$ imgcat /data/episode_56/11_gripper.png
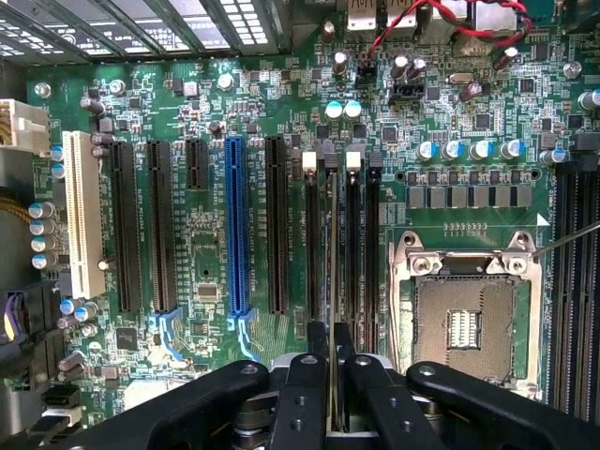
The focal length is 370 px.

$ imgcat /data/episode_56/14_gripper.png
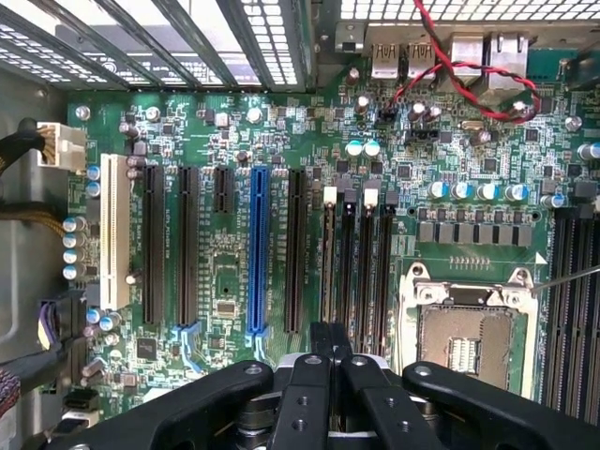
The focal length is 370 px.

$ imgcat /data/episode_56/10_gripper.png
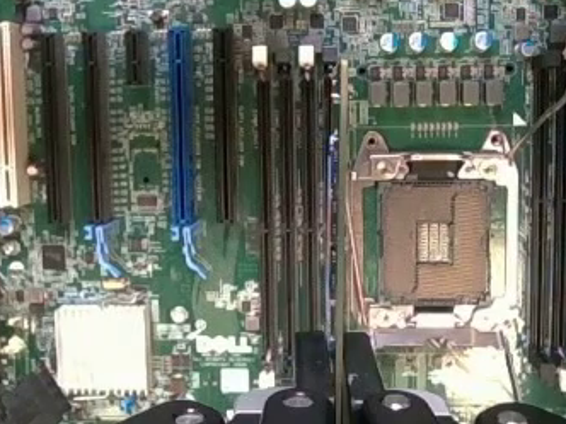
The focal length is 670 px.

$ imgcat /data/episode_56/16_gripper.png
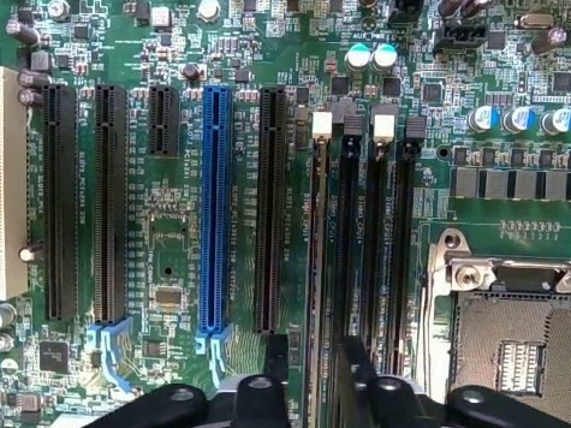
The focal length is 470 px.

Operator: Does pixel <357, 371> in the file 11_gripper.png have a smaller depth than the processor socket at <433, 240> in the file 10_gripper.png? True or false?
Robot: True.
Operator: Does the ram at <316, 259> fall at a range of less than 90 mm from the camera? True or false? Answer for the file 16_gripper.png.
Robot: False.
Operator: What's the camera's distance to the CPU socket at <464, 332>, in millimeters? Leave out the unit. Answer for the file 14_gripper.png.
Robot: 203
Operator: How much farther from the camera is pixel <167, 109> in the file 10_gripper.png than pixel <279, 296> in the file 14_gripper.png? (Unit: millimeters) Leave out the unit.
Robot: 104
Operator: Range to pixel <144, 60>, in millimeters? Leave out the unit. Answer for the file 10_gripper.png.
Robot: 305
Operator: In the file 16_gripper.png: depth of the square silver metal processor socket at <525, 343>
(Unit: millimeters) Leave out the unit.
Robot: 177
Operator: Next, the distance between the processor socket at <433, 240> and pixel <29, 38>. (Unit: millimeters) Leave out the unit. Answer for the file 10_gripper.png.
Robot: 210
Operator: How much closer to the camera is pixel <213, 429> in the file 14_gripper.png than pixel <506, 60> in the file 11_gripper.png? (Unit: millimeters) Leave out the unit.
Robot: 79
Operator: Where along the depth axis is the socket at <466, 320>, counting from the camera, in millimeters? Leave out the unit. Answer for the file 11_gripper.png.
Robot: 189
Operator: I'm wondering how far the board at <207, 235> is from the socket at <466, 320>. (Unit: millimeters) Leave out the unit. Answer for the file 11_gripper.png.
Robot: 142
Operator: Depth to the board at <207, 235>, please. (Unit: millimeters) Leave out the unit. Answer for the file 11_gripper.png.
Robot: 198
